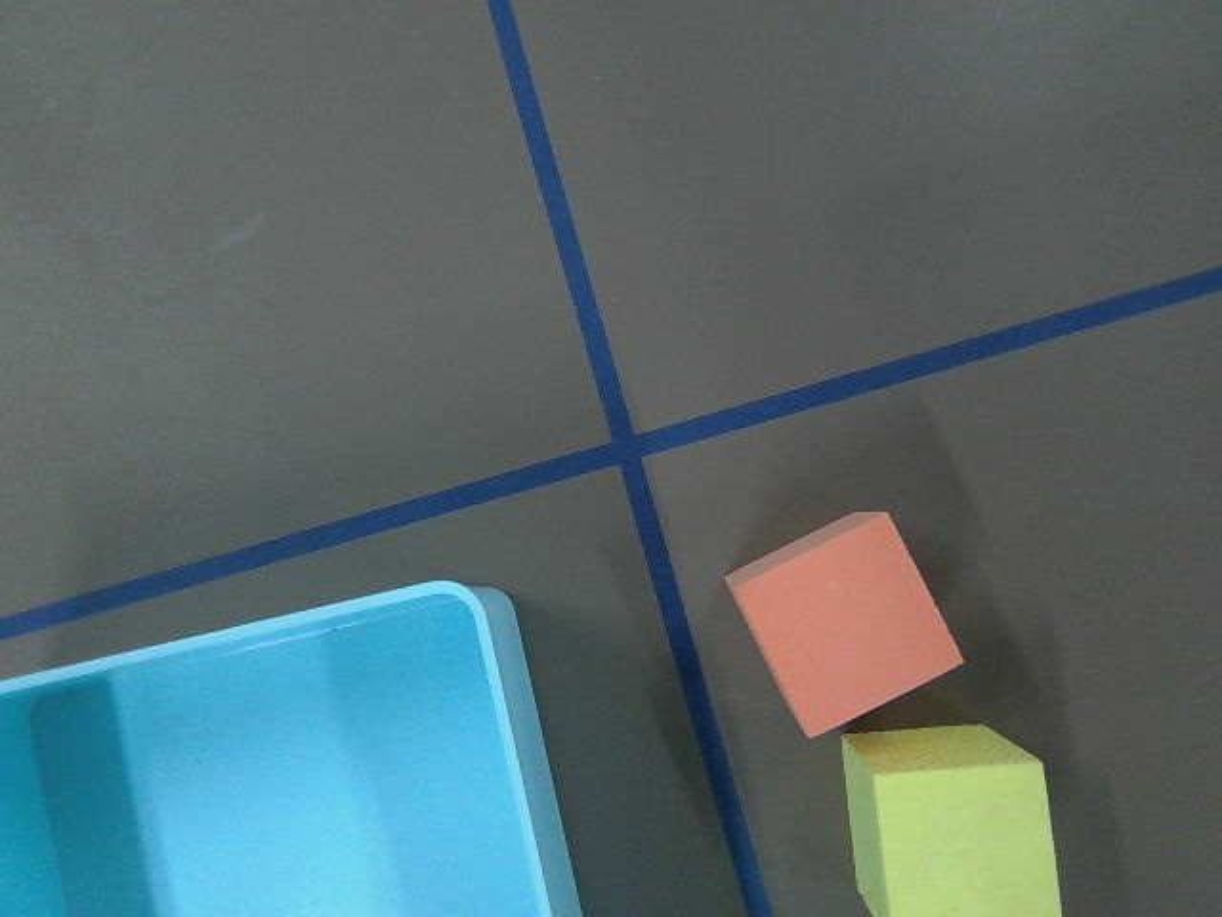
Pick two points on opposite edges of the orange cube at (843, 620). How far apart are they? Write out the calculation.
True span ≈ 6.2 cm
Edges: (767, 658), (922, 581)
Span in the image = √((922 − 767)² + (658 − 581)²) = 173 px
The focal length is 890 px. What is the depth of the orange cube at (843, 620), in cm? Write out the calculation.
Depth = focal length × true span ÷ span in the image = 890 × 6.2 ÷ 173 = 31.9 cm
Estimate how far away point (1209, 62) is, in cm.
38.0
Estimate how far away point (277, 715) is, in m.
0.381
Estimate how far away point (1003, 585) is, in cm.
37.1
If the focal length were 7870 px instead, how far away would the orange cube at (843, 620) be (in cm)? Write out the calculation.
Depth = focal length × true span ÷ span in the image = 7870 × 6.2 ÷ 173 = 282.0 cm
